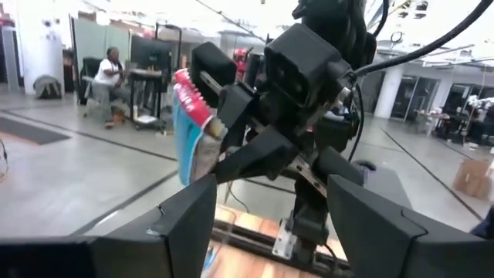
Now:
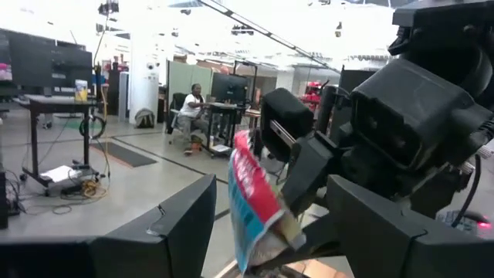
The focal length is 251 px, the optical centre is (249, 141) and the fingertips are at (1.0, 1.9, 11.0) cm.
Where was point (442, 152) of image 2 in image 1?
[324, 94]
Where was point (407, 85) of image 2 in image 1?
[302, 43]
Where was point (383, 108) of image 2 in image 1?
[285, 60]
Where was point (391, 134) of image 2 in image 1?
[293, 81]
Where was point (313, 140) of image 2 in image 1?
[237, 87]
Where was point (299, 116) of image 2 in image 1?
[225, 67]
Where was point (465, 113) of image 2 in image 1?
[336, 64]
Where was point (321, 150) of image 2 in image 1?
[243, 94]
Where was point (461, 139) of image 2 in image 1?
[334, 84]
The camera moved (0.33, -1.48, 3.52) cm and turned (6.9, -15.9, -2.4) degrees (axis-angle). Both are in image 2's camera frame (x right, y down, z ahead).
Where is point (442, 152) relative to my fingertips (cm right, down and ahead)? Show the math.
Same point in image 1: (324, 94)
Lens distortion: small, but the parallax is too slight for a reliable depth
Depth by eye ≈ 12.8 cm
Right of the camera ≈ 10.0 cm
Down from the camera ≈ 0.6 cm
From the fingertips = (right, down, depth) − fingertips = (10.0, 0.6, 12.8) − (1.0, 1.9, 11.0) = (9.0, -1.3, 1.8) cm
Between the fingers? no
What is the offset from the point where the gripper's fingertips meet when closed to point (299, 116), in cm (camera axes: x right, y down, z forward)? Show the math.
Same point in image 1: (225, 67)
Lens distortion: small, but the parallax is too slight for a reliable depth
Depth by eye ≈ 19.3 cm
Right of the camera = (x − centre x) × depth ÷ focal length = (299 − 249) × 19.3 ÷ 251 = 3.8 cm
Down from the camera = (y − centre y) × depth ÷ focal length = (116 − 141) × 19.3 ÷ 251 = -1.9 cm
From the fingertips = (right, down, depth) − fingertips = (3.8, -1.9, 19.3) − (1.0, 1.9, 11.0) = (2.8, -3.8, 8.3) cm
Between the fingers? no
